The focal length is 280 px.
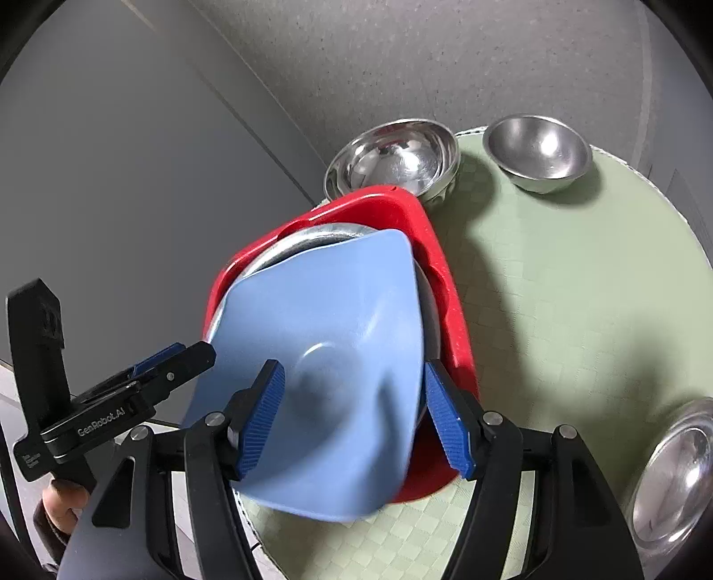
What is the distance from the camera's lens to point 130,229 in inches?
23.49

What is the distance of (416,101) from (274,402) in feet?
4.186

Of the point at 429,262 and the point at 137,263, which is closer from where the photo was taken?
the point at 429,262

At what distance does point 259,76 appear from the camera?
933 mm

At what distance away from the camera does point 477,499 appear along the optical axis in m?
0.046

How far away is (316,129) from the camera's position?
1.235m

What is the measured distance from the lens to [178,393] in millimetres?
754

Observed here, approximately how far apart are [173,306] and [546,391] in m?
0.934

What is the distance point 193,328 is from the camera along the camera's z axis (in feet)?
2.683

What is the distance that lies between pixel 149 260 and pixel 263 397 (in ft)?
2.744

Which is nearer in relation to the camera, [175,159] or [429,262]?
[429,262]

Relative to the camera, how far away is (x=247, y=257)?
25.5cm

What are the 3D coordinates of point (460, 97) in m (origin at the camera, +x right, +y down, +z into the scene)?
(0.450, -0.839, 0.877)

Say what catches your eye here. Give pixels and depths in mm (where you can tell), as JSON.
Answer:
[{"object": "red basin", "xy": [450, 304], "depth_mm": 149}, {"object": "round green mat", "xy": [579, 290], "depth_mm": 173}, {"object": "large steel bowl", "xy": [392, 152]}, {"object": "blue plate", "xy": [330, 312]}]

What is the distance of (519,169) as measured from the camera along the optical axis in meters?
0.222

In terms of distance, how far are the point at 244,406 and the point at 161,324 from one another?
84.6cm

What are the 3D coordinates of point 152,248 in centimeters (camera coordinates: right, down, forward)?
(-61.8, -15.0, 67.4)

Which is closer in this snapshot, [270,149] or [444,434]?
[444,434]
